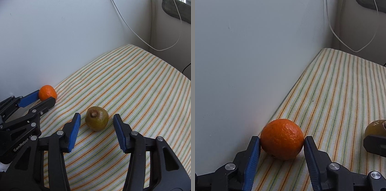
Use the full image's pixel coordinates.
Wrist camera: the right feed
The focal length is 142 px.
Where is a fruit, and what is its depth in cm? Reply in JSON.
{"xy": [377, 129], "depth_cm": 11.8}
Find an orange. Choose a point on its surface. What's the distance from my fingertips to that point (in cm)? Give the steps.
Where the fingertips would meet: pixel (282, 140), depth ≈ 13.1 cm
Orange: pixel (282, 142), depth ≈ 10.8 cm
Ahead = object depth - fingertip depth = 10.8 - 13.1 = -2.3 cm
Right of the fingertips ≈ 0.0 cm
Down from the fingertips ≈ -0.4 cm
Distance = √(ahead² + right² + down²) = √((-2.3)² + 0.0² + (-0.4)²) = 2.3 cm
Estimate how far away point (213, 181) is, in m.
0.062
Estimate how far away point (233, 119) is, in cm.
9.7
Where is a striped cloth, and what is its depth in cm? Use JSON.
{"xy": [342, 93], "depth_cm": 18.7}
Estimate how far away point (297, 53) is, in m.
0.166
